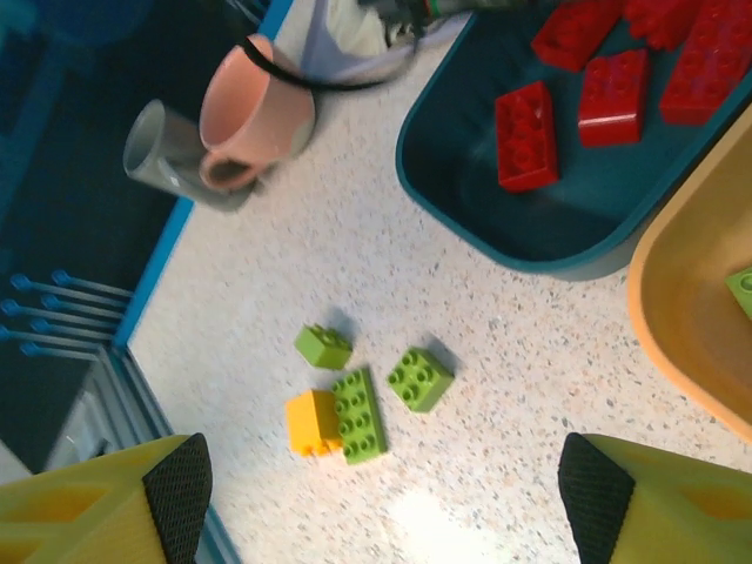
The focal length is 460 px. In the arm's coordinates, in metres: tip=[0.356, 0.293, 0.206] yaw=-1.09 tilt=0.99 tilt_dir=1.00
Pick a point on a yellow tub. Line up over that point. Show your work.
Yellow tub: pixel (682, 307)
Going straight down, the gripper lands at: (609, 455)
Error right in the picture ≈ 0.048 m
Error up in the picture ≈ 0.068 m
Picture right, in the arm's axes = (cos(yaw), sin(yaw)) = (cos(-1.09), sin(-1.09)) = (0.462, -0.887)
Picture up, in the arm's axes = (-sin(yaw), cos(yaw)) = (0.887, 0.462)
Move = error right * picture right + error up * picture up = 0.048 * (0.462, -0.887) + 0.068 * (0.887, 0.462) = (0.082, -0.011) m
Target = tip + move = (0.356, 0.293) + (0.082, -0.011) = (0.438, 0.282) m
Length of the move = sqrt(0.082^2 + (-0.011)^2) = 0.083 m
Lined up before the move (within 0.02 m)? 0.083 >= 0.02, so no
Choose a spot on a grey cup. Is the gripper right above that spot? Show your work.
Grey cup: pixel (165, 159)
Going straight down, the gripper lands at: (609, 455)
Error right in the picture ≈ -0.329 m
Error up in the picture ≈ 0.270 m
Picture right, in the arm's axes = (cos(yaw), sin(yaw)) = (cos(-1.09), sin(-1.09)) = (0.462, -0.887)
Picture up, in the arm's axes = (-sin(yaw), cos(yaw)) = (0.887, 0.462)
Move = error right * picture right + error up * picture up = -0.329 * (0.462, -0.887) + 0.270 * (0.887, 0.462) = (0.087, 0.417) m
Target = tip + move = (0.356, 0.293) + (0.087, 0.417) = (0.443, 0.710) m
Length of the move = sqrt(0.087^2 + 0.417^2) = 0.426 m
Lined up (within 0.02 m)? 0.426 >= 0.02, so no
